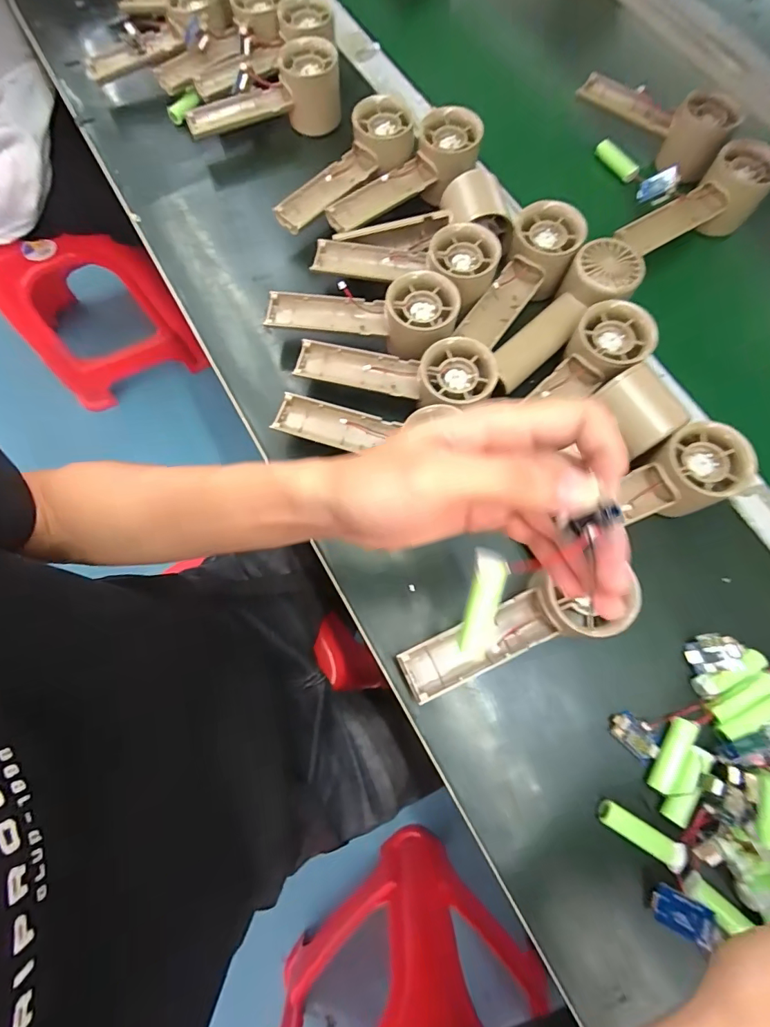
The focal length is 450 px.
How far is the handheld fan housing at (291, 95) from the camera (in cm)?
46.0
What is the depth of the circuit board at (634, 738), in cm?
30.2
